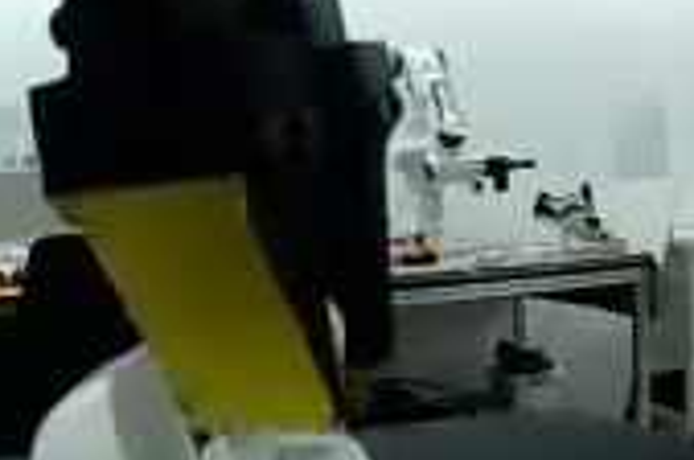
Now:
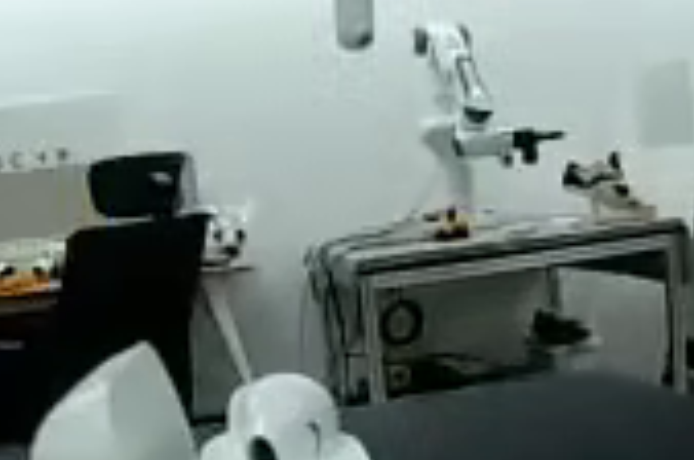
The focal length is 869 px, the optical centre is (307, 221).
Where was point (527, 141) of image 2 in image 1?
[499, 169]
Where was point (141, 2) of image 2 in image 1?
hidden
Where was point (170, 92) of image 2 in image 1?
hidden
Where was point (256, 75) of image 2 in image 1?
hidden
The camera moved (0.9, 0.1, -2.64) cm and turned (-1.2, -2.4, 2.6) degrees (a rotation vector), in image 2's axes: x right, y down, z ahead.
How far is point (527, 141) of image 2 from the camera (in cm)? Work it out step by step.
In image 1: (499, 169)
Lens distortion: small
Without the rotation = (499, 169) rotated by (1.2, 2.4, -2.6) degrees = (535, 140)
Disparity in x = 535 - 527 = 8 px, too small to triangulate
Depth by eye: about 260.3 cm
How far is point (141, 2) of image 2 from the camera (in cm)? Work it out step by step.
In image 1: hidden, so can't triangulate
Depth by eye: about 307.5 cm
